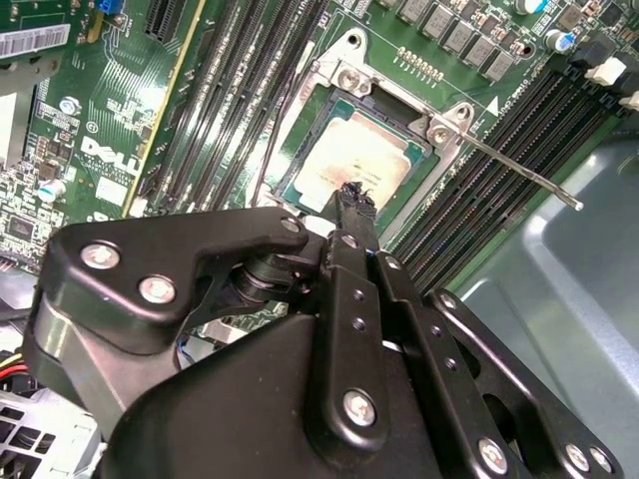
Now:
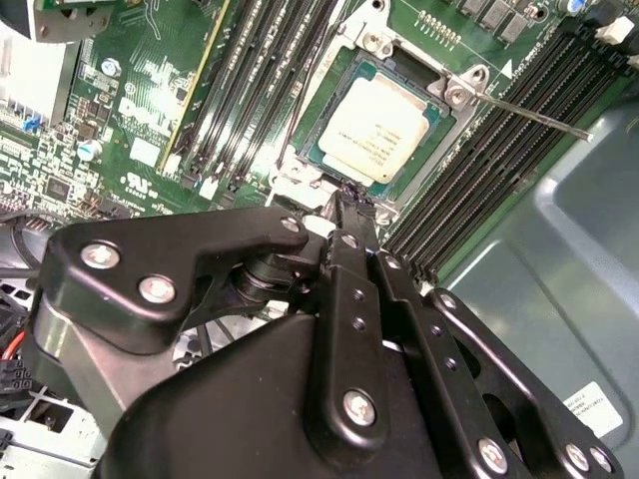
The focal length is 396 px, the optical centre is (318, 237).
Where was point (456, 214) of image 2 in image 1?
[442, 252]
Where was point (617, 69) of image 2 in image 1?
[608, 109]
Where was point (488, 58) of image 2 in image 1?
[473, 95]
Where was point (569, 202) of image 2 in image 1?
[559, 244]
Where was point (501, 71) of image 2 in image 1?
[487, 108]
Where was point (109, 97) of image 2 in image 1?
[70, 136]
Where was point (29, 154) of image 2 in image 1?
out of view
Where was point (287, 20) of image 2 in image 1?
[256, 57]
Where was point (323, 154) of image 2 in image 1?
[300, 194]
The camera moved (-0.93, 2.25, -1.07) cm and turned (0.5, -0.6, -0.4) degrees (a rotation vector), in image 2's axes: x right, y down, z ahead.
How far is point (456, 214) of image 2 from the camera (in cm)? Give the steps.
Match in image 1: (442, 252)
Lens distortion: small
Without the rotation = (442, 252) rotated by (-0.5, 0.6, 0.4) degrees = (446, 256)
Disparity in y = 256 - 214 = 42 px
Pixels from centre = 256 - 237 = 19 px
Depth = (focal length * move down - pixels from centre * move ahead) / disparity = (396 * 2.25 - 19 * (-1.07)) / 42 = (891 - (-20.33)) / 42 = 911.33 / 42 = 21.7 cm
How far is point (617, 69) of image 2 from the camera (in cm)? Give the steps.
Match in image 1: (608, 109)
Lens distortion: small
Without the rotation = (608, 109) rotated by (-0.5, 0.6, 0.4) degrees = (614, 114)
Disparity in y = 114 - 69 = 45 px
Pixels from centre = 114 - 237 = -123 px
Depth = (focal length * move down - pixels from centre * move ahead) / disparity = (396 * 2.25 - (-123) * (-1.07)) / 45 = (891 - 131.61) / 45 = 759.39 / 45 = 16.9 cm
